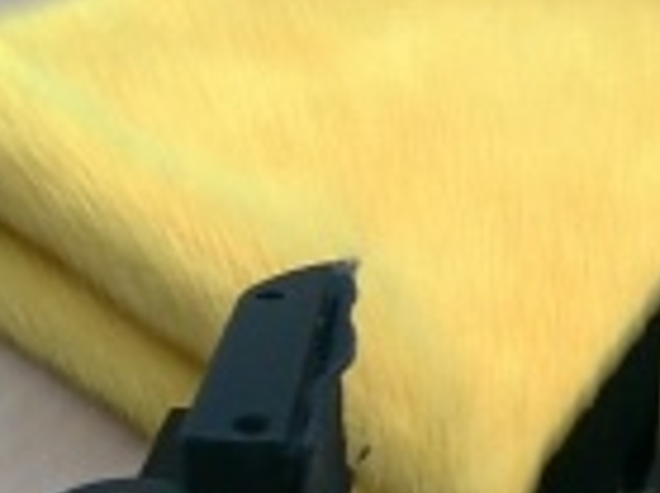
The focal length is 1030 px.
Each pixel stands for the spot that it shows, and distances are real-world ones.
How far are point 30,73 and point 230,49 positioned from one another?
0.049 metres

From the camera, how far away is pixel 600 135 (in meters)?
0.217

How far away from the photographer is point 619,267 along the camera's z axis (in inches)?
7.36

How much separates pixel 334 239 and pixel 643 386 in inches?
2.27

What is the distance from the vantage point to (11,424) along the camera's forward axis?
0.163 metres

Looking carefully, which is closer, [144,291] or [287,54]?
[144,291]

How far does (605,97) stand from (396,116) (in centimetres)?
4.9

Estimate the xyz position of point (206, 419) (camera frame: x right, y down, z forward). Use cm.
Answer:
(-0.9, 1.3, 7.8)

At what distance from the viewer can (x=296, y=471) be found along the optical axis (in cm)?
7.4

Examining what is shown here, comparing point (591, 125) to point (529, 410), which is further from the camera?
point (591, 125)

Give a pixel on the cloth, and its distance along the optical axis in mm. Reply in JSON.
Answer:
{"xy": [348, 173], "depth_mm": 197}

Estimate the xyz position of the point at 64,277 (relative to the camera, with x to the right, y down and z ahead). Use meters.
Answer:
(-0.043, 0.005, 0.171)

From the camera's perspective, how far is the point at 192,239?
15.8cm

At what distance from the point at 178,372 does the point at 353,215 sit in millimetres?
45

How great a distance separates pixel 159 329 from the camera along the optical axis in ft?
0.529

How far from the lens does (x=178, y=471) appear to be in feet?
0.255

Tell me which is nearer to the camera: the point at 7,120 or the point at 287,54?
the point at 7,120

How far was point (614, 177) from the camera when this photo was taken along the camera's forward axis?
8.14 inches
